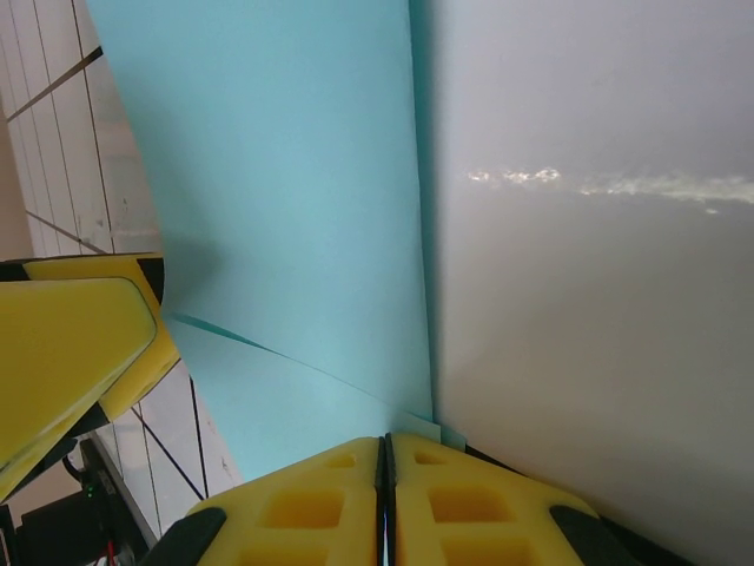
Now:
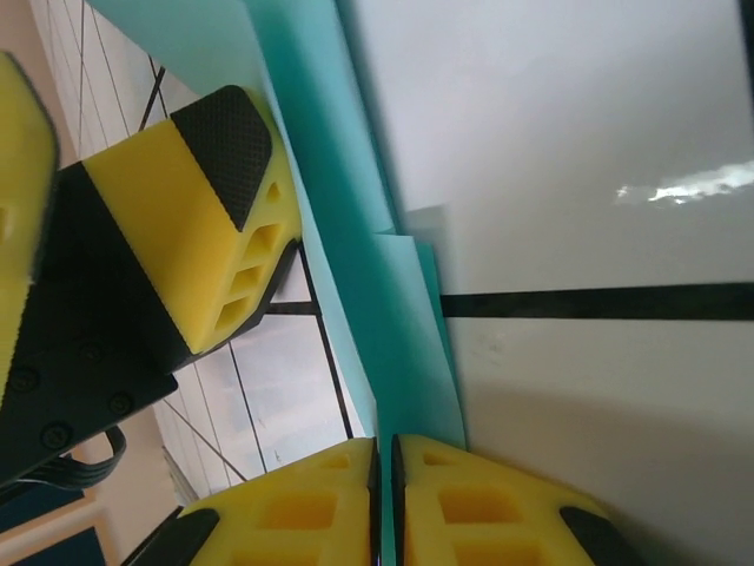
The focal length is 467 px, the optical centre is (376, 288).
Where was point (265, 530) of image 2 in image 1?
on the gripper
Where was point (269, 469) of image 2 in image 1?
[207, 467]
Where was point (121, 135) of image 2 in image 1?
[68, 35]
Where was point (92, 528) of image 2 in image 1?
out of view
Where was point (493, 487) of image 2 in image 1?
on the gripper
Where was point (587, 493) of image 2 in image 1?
on the gripper
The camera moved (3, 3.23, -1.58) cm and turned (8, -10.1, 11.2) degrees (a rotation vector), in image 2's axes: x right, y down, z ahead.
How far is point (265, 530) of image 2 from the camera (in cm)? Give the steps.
Same point in image 1: it moves with the camera, so can't triangulate
Depth ≈ 5.9 cm
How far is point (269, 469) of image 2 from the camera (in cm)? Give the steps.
Same point in image 1: (207, 467)
Lens distortion: small
Corrected for the turn = (207, 467) rotated by (-8, 10.1, -11.2) degrees = (331, 560)
Disparity in y = 560 − 469 = 91 px
Pixels from centre = 560 − 288 = 272 px
Depth = (focal length × move down − pixels from centre × move ahead) ÷ disparity = (467 × 3.23 − 272 × (-1.58)) ÷ 91 = (1508.41 − (-429.76)) ÷ 91 = 1938.17 ÷ 91 = 21.3 cm
